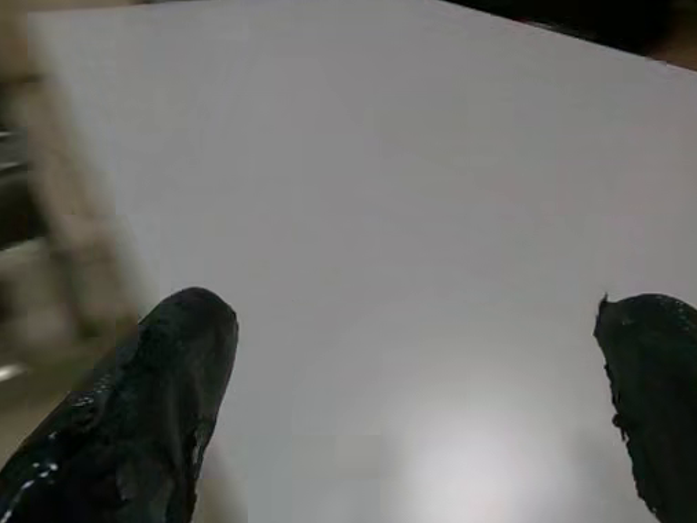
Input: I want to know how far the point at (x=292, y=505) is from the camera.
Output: 18.2 cm
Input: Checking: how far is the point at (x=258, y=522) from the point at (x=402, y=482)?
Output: 4.9 cm
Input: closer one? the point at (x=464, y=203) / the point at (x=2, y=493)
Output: the point at (x=2, y=493)
